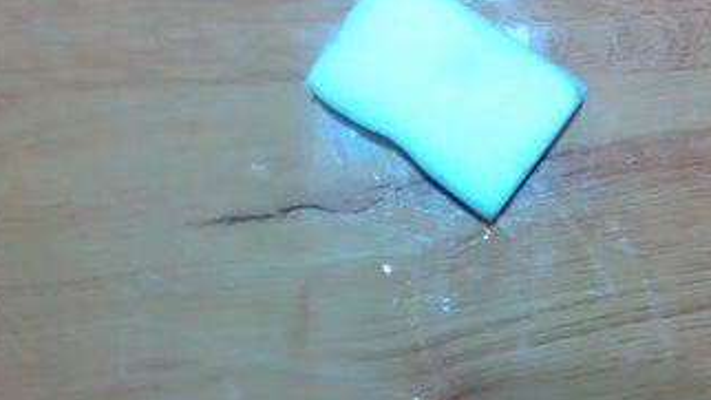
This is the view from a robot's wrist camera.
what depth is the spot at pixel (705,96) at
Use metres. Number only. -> 0.415
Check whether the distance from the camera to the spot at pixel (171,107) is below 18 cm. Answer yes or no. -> No.
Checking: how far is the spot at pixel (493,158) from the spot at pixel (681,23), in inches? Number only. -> 4.1
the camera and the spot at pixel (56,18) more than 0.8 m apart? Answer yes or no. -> No.
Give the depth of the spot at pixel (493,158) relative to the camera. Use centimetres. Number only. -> 39.6
